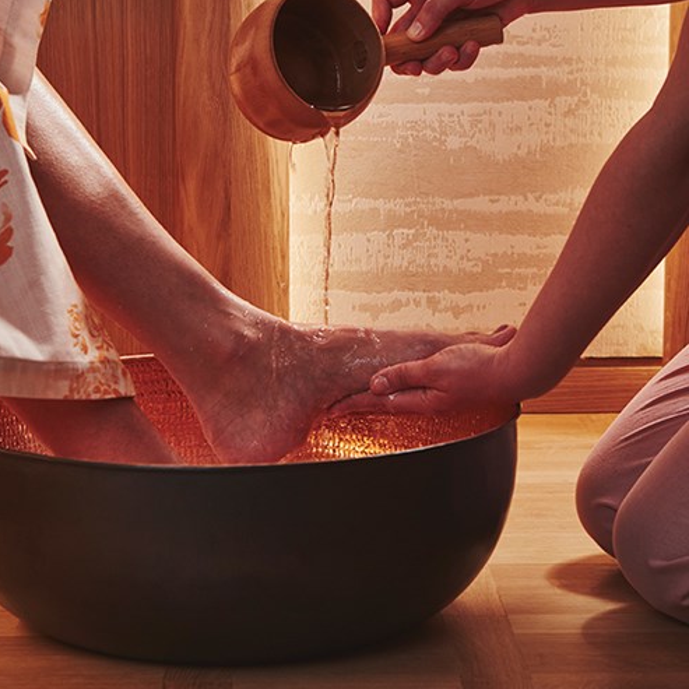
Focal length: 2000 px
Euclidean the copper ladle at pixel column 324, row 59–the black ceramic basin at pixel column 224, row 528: 0.49 m
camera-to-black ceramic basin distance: 1.28 m
